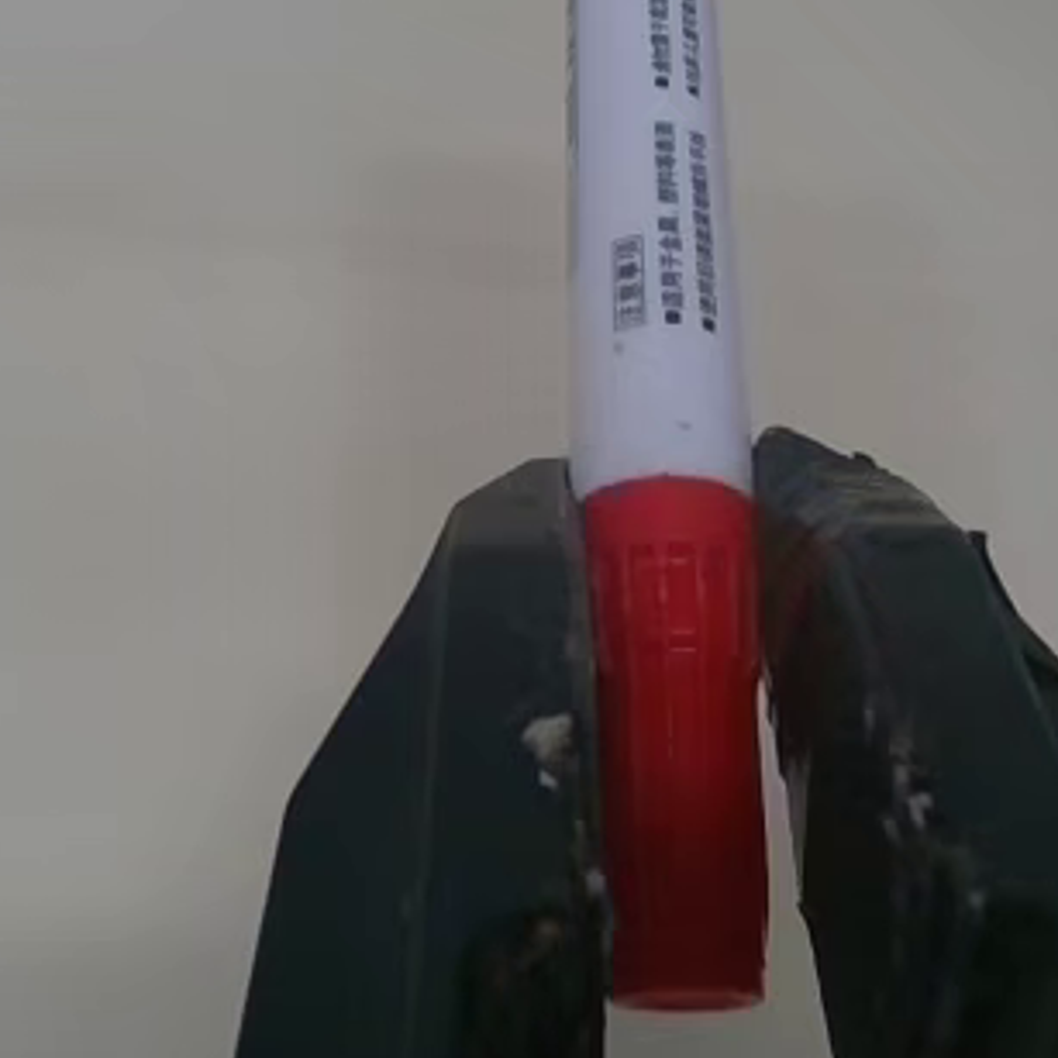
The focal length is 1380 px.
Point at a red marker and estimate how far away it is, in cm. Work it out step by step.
Location: (663, 415)
Opposite edges: (575, 346), (740, 340)
Apparent size = sqrt((740 - 575)**2 + (346 - 340)**2) = 165 px
Real size ~ 1.2 cm
Distance = focal length * real size / apparent size = 1380 * 1.2 / 165 = 10.0 cm
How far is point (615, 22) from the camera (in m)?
0.124
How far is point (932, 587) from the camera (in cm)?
7.5
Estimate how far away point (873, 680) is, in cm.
6.9
